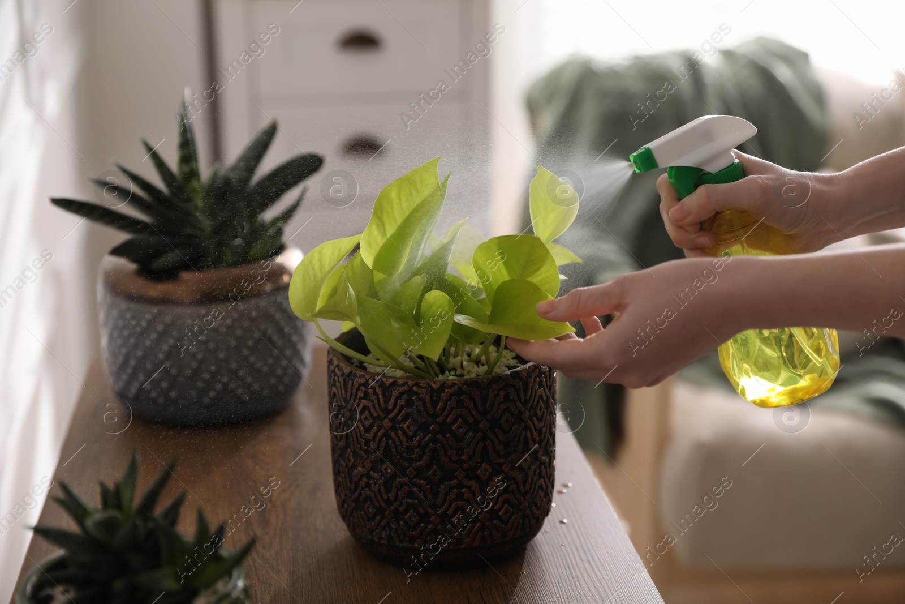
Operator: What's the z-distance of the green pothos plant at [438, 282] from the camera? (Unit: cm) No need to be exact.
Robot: about 68 cm
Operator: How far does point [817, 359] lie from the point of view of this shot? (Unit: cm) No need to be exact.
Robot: about 79 cm
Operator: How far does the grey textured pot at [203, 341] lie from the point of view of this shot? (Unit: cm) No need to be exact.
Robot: about 77 cm
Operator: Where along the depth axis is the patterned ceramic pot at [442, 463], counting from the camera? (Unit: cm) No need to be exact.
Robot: about 66 cm
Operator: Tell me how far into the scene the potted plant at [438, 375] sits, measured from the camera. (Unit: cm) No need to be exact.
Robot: about 68 cm
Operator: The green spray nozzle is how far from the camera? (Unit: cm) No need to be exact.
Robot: about 71 cm
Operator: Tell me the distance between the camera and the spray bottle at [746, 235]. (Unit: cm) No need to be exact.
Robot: about 79 cm
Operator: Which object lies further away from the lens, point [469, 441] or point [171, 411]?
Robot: point [171, 411]
